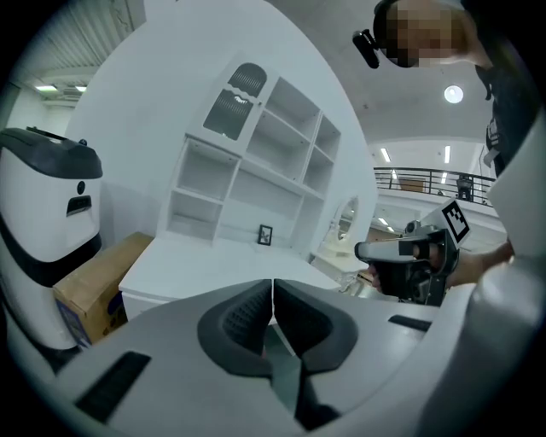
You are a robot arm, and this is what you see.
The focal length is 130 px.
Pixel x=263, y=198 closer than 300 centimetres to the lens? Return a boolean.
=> True
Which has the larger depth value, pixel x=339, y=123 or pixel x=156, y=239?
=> Pixel x=339, y=123
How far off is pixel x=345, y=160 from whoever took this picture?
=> About 146.1 centimetres
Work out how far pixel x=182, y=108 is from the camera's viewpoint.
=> About 61.1 centimetres
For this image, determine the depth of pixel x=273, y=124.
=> About 76.2 centimetres
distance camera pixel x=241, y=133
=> About 60.6 centimetres
